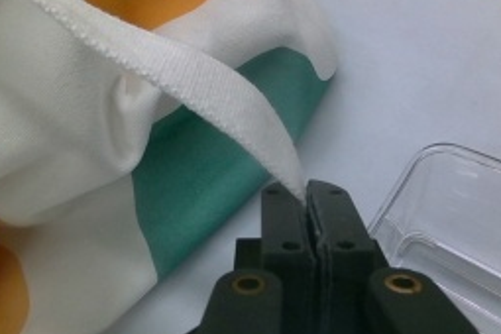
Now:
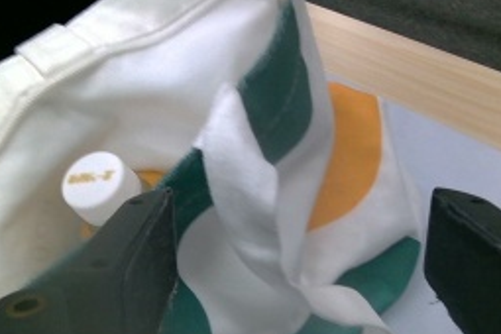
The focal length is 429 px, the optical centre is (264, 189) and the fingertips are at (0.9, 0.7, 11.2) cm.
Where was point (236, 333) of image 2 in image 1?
[16, 147]
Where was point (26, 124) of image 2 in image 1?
out of view
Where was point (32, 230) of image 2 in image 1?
out of view
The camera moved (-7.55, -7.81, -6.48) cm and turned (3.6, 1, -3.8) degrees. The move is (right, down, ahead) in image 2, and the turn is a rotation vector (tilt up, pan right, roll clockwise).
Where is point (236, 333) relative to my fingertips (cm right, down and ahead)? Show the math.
In image 1: (16, 147)
Lens distortion: small
Without the rotation = (16, 147) rotated by (-3.6, -1, 3.8) degrees = (10, 157)
Disparity in x = 10 - 236 = -226 px
Pixels from centre = 10 - 264 = -254 px
Depth = (focal length × move right - pixels from centre × move ahead) / disparity = (429 × (-7.55) - (-254) × (-6.48)) / (-226) = (-3238.95 - 1645.92) / (-226) = -4884.87 / (-226) = 21.6 cm
Right of the camera = (x - centre x) × depth / focal length = (236 - 264) × 21.6 / 429 = -1.4 cm
Down from the camera = (y - centre y) × depth / focal length = (333 - 189) × 21.6 / 429 = 7.3 cm
From the fingertips = (right, down, depth) - fingertips = (-1.4, 7.3, 21.6) - (0.9, 0.7, 11.2) = (-2.3, 6.6, 10.4) cm
Between the fingers? no
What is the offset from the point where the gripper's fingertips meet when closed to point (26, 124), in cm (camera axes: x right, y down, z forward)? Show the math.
In image 1: out of view, so can't triangulate
Depth ≈ 18.3 cm
Right of the camera ≈ -10.3 cm
Down from the camera ≈ -2.8 cm
From the fingertips = (right, down, depth) - fingertips = (-10.3, -2.8, 18.3) - (0.9, 0.7, 11.2) = (-11.2, -3.5, 7.1) cm
Between the fingers? no
